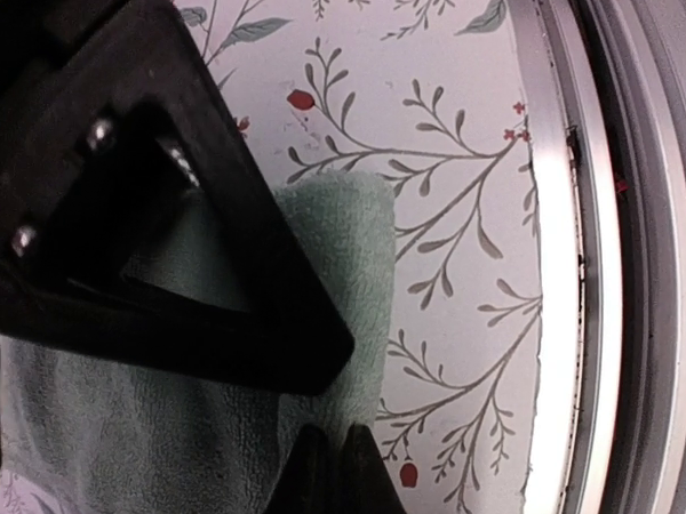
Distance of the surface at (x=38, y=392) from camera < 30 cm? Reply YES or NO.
YES.
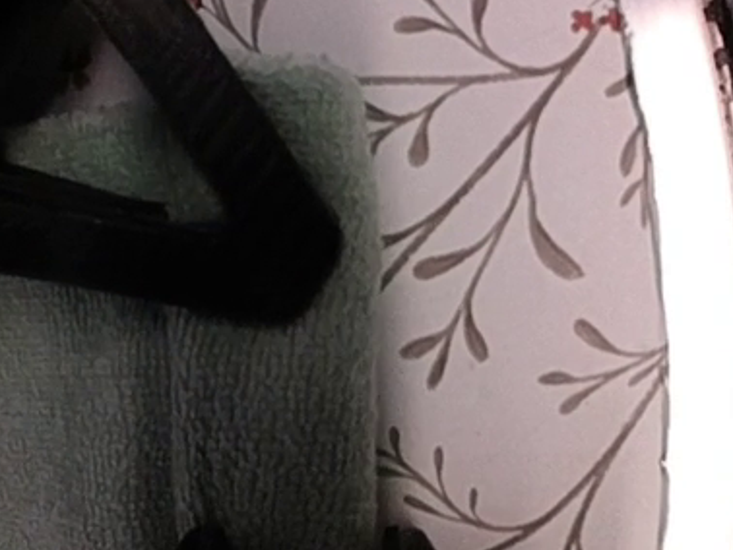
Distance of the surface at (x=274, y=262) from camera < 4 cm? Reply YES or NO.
NO.
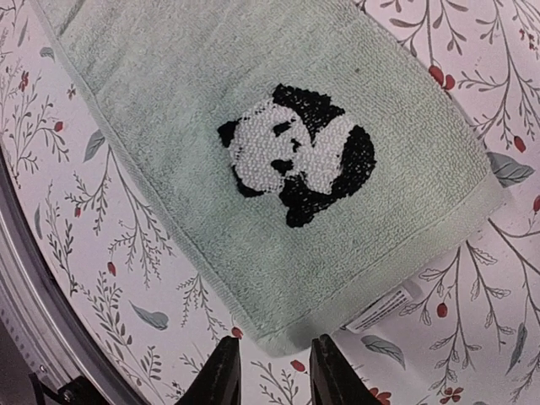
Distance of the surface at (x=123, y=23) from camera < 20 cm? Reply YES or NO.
YES.
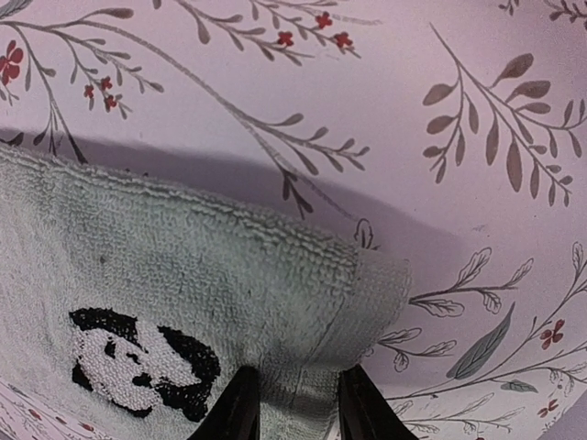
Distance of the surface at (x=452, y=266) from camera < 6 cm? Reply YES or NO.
NO.
